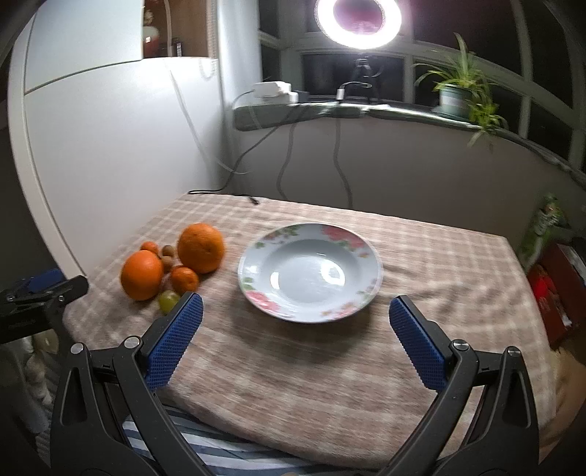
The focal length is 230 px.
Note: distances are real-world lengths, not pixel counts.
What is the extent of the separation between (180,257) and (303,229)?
18.9cm

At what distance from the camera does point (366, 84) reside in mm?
593

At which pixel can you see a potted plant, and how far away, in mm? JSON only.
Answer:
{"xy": [458, 92], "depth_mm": 433}

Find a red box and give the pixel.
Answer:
(560, 282)

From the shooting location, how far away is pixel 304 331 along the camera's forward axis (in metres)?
0.231

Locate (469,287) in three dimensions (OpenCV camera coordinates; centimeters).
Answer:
(25.7, 8.3, 25.1)

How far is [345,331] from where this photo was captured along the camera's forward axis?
0.226 meters

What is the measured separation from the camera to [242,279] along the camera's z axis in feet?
0.862

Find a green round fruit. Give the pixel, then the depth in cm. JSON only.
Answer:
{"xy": [169, 301], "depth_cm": 24.2}

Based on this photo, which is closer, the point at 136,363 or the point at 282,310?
the point at 136,363

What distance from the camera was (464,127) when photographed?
1.492 ft

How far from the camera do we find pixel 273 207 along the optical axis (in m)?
0.470

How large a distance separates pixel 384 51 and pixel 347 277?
1309 mm

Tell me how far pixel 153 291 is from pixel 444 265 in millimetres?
434

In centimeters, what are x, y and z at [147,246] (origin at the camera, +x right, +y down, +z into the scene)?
(-25.1, 2.6, 32.8)

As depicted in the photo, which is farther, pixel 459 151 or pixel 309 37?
pixel 309 37

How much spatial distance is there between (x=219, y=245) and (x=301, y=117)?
0.476 metres

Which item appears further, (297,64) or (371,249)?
(297,64)

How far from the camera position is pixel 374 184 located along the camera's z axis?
0.652 m

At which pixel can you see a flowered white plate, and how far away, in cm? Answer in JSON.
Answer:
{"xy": [310, 272], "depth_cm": 30.3}

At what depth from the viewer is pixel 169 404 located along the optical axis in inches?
5.94
